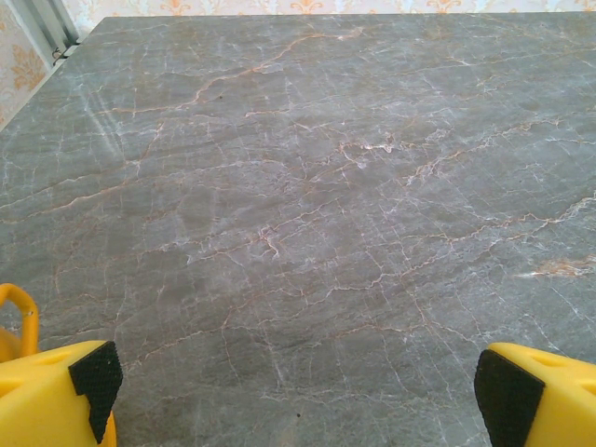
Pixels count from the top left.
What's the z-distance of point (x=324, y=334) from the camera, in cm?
17.4
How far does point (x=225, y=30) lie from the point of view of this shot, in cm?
37.6
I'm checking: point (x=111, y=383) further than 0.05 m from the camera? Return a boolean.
True
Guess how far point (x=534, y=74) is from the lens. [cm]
30.1
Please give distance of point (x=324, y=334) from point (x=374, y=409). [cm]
3.8
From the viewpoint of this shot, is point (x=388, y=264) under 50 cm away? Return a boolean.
True
